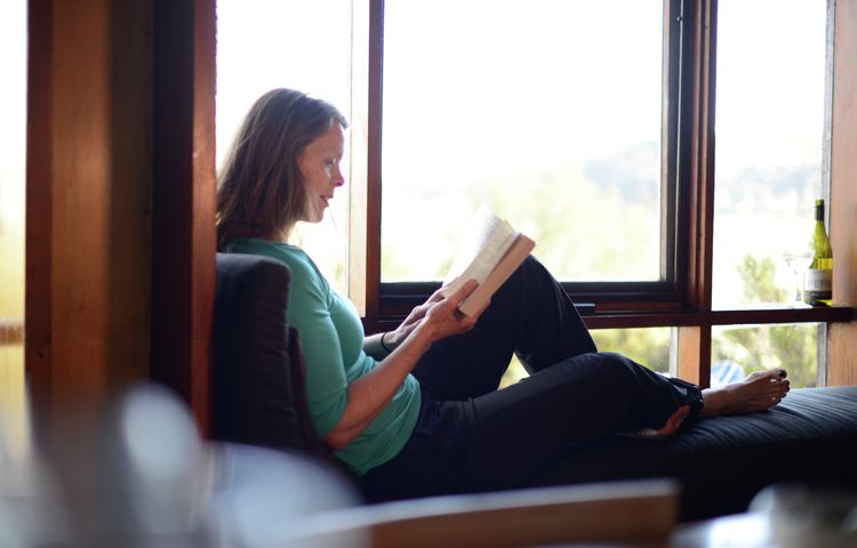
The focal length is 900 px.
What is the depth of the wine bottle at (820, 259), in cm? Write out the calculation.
Endpoints: (820, 198), (817, 305)
Actual span ≈ 39.6 cm
Apparent span = sqrt((820 - 817)^2 + (305 - 198)^2) = 107 px
Depth = focal length * actual span / apparent span = 900 * 39.6 / 107 = 333.1 cm
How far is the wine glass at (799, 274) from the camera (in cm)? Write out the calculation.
Endpoints: (797, 253), (798, 304)
Actual span ≈ 19.4 cm
Apparent span = sqrt((798 - 797)^2 + (304 - 253)^2) = 51 px
Depth = focal length * actual span / apparent span = 900 * 19.4 / 51 = 342.4 cm
